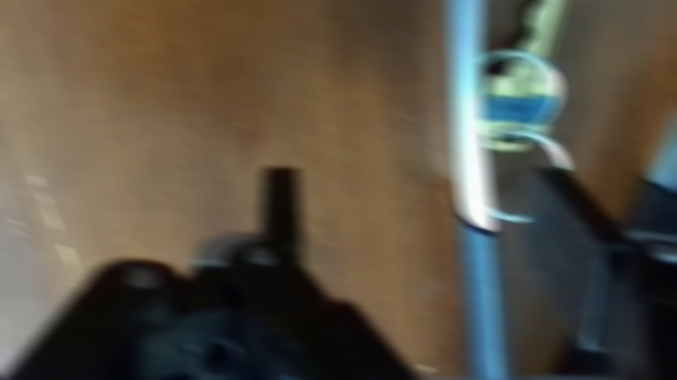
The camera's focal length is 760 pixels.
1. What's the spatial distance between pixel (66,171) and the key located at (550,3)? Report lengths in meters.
0.120
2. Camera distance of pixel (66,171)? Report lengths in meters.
0.173
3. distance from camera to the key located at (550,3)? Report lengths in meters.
0.180
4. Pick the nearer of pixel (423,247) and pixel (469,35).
pixel (469,35)
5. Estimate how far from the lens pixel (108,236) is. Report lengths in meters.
0.184
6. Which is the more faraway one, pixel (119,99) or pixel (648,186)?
pixel (648,186)
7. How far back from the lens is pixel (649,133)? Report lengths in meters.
0.208
